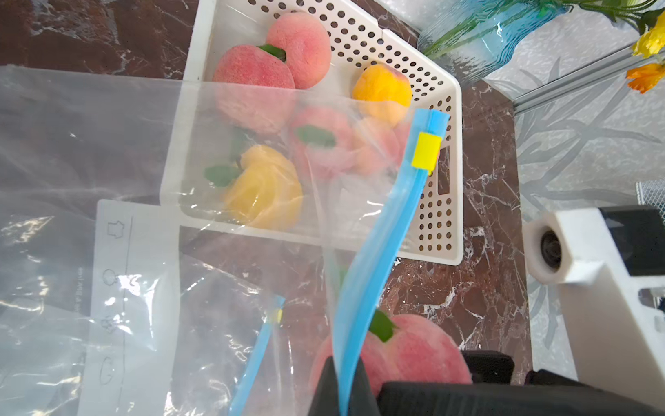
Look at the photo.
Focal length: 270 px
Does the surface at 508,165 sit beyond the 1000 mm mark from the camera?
no
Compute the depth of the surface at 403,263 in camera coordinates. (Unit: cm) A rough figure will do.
That's 41 cm.
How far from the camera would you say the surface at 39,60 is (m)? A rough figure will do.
Roughly 0.23 m from the viewpoint.
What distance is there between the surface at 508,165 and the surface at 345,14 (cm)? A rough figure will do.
About 52 cm, straight-line.
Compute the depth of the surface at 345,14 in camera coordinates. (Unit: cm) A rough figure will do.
Approximately 32 cm.
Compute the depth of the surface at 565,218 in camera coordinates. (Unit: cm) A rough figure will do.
About 12 cm from the camera.
